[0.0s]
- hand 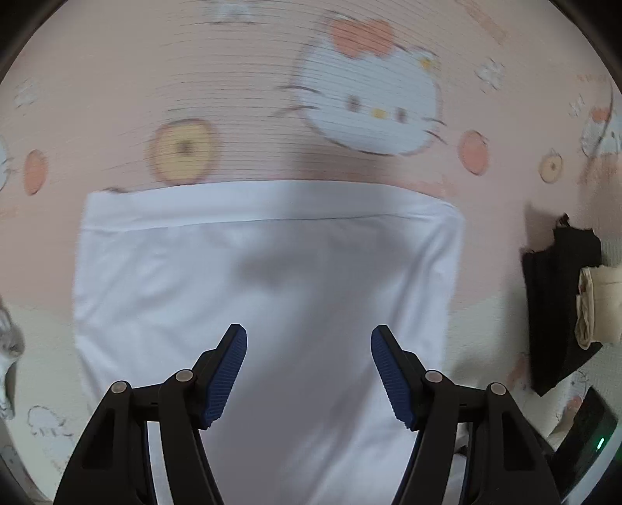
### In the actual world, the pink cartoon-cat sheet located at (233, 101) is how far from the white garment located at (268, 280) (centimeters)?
14.4 centimetres

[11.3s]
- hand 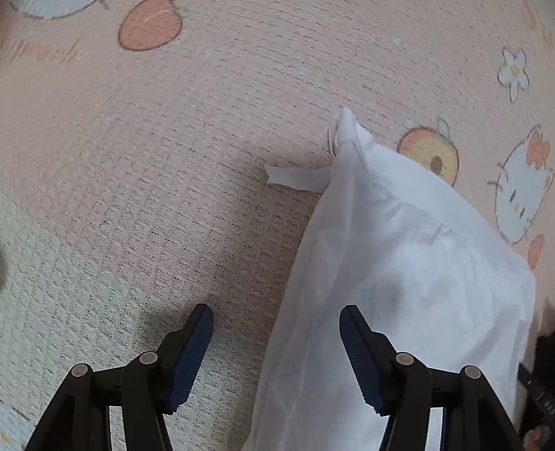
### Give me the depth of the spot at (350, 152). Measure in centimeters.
14.1 centimetres

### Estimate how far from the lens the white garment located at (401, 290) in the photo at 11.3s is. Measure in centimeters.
12.2 centimetres

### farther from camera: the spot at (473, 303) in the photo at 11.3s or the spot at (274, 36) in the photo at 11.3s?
The spot at (274, 36) in the photo at 11.3s

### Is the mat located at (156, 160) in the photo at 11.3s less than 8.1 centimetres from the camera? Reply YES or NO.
NO

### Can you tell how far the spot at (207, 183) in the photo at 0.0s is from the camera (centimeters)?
15.9 centimetres

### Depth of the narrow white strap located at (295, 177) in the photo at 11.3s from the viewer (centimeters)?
14.2 centimetres

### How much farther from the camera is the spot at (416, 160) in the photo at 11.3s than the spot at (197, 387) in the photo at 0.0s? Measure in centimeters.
9.9 centimetres

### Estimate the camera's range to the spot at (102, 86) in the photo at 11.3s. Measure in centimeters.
13.6 centimetres

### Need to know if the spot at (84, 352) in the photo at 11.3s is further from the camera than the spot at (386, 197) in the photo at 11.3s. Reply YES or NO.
NO

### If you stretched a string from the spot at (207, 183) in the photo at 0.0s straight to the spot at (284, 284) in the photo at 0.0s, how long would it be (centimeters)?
9.4 centimetres

